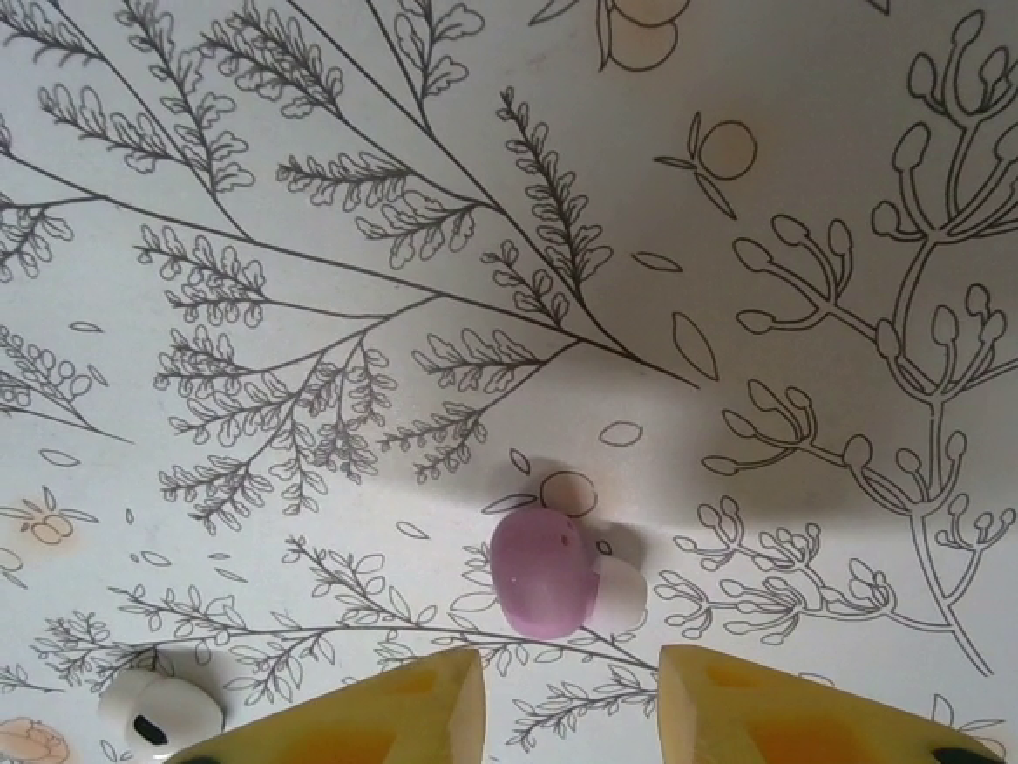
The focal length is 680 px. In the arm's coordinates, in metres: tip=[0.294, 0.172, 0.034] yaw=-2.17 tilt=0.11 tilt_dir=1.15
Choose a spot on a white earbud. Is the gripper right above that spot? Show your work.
White earbud: pixel (161, 712)
Spot straight below the gripper: (579, 608)
Offset right in the image ~ -0.081 m
Offset up in the image ~ -0.034 m
Image right, in the arm's axes = (cos(yaw), sin(yaw)) = (cos(-2.17), sin(-2.17)) = (-0.564, -0.826)
Image up, in the arm's axes = (-sin(yaw), cos(yaw)) = (0.826, -0.564)
Move = offset right * image right + offset up * image up = -0.081 * (-0.564, -0.826) + (-0.034) * (0.826, -0.564) = (0.018, 0.086) m
New position = tip + move = (0.294, 0.172) + (0.018, 0.086) = (0.312, 0.258) m
Length of the move = sqrt(0.018**2 + 0.086**2) = 0.088 m
Lined up (within 0.02 m)? 0.088 >= 0.02, so no
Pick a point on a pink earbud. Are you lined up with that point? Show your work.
Pink earbud: pixel (537, 567)
Spot straight below the gripper: (579, 608)
Offset right in the image ~ -0.006 m
Offset up in the image ~ 0.007 m
Image right, in the arm's axes = (cos(yaw), sin(yaw)) = (cos(-2.17), sin(-2.17)) = (-0.564, -0.826)
Image up, in the arm's axes = (-sin(yaw), cos(yaw)) = (0.826, -0.564)
Move = offset right * image right + offset up * image up = -0.006 * (-0.564, -0.826) + 0.007 * (0.826, -0.564) = (0.009, 0.001) m
New position = tip + move = (0.294, 0.172) + (0.009, 0.001) = (0.303, 0.173) m
Length of the move = sqrt(0.009**2 + 0.001**2) = 0.009 m
Lined up (within 0.02 m)? 0.009 < 0.02, so yes
